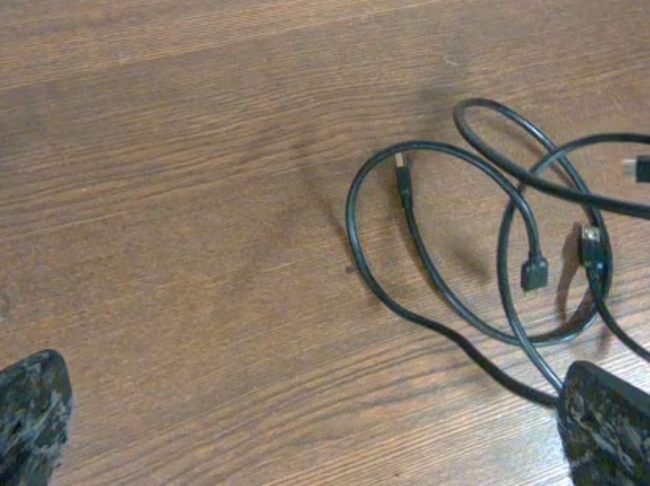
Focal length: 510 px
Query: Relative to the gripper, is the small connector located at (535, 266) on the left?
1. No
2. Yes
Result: 1
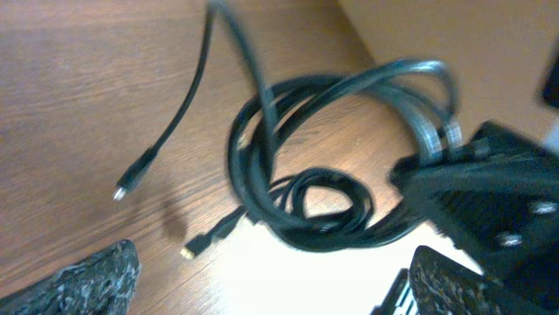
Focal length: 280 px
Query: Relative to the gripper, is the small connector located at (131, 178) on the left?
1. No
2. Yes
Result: 2
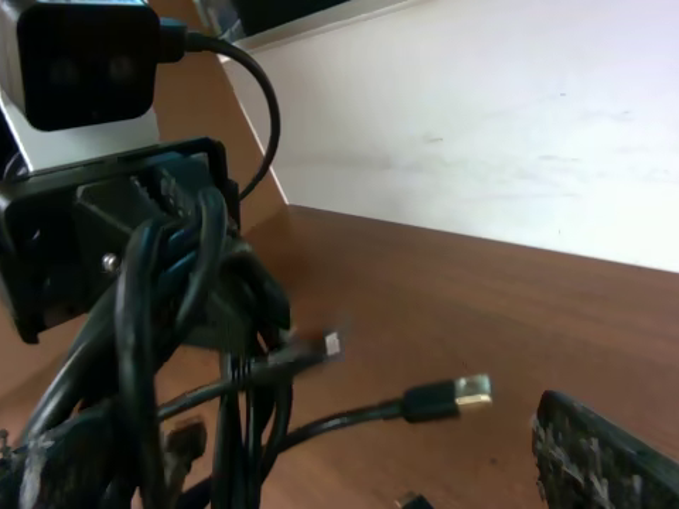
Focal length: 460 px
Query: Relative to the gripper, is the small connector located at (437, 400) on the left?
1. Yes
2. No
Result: 2
